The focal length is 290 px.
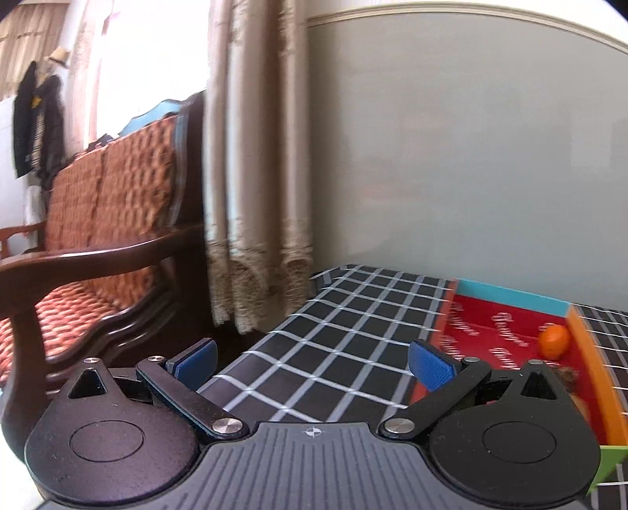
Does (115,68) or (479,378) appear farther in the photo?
(115,68)

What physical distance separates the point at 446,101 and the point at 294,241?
39.3cm

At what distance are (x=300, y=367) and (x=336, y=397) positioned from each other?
5.2 centimetres

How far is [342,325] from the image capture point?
0.340 meters

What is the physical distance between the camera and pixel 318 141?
1.834ft

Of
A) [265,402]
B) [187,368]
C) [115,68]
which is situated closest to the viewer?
[187,368]

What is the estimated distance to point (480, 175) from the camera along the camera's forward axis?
0.434 meters

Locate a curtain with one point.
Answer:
(254,157)

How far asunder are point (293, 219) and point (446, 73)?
1.333ft

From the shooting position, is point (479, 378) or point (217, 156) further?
point (217, 156)

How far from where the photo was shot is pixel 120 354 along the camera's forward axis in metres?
0.469

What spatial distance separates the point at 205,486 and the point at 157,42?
141.0 cm

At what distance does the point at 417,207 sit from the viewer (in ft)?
1.665

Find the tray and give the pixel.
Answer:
[588, 353]

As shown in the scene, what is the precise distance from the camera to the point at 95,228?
0.778m

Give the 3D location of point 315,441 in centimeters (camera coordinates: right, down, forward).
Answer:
(0.0, 3.7, 5.6)

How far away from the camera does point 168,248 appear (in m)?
0.516

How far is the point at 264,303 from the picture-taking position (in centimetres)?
56.6

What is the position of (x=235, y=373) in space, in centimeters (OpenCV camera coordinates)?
(-7.3, 9.5, 25.5)

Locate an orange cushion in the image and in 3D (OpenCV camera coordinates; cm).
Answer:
(97, 235), at (-70.4, -11.5, 76.2)
